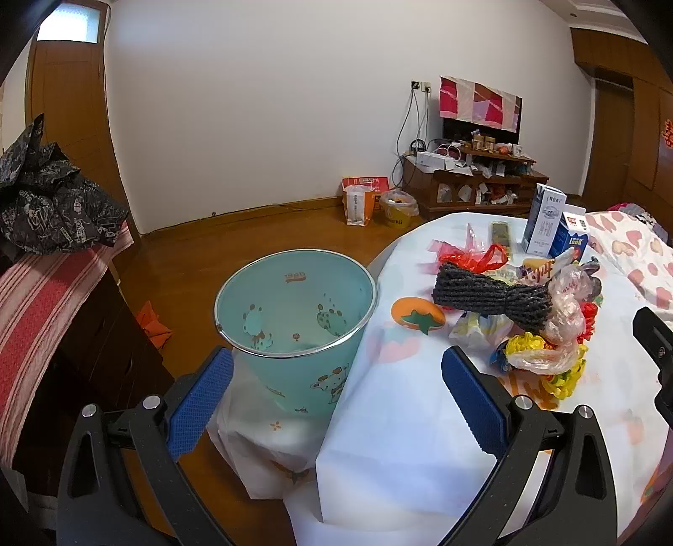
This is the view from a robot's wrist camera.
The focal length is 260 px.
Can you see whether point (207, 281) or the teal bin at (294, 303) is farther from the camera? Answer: point (207, 281)
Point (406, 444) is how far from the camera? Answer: 0.18 m
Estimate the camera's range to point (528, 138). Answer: 1.91 m
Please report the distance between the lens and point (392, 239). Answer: 1.64 m
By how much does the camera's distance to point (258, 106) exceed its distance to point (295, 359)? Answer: 1.25 m
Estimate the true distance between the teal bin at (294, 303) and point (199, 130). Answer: 1.80 m
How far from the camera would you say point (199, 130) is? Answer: 1.51 m
